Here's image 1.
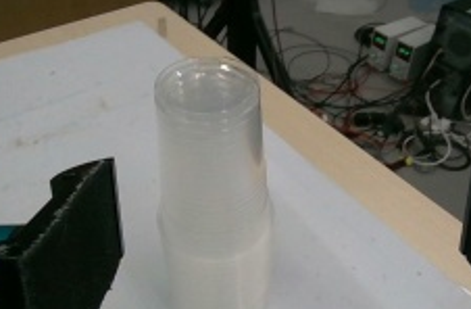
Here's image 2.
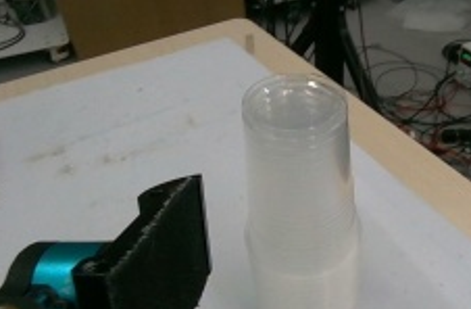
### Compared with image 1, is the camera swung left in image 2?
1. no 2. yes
2

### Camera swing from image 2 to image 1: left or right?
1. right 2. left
1

